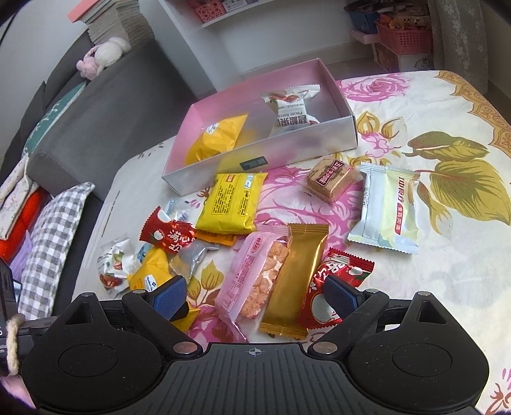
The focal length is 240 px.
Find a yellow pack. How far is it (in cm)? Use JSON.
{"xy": [229, 209], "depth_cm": 23.9}
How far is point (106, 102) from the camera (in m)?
0.551
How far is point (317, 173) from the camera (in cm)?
22.4
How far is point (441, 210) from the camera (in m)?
0.172
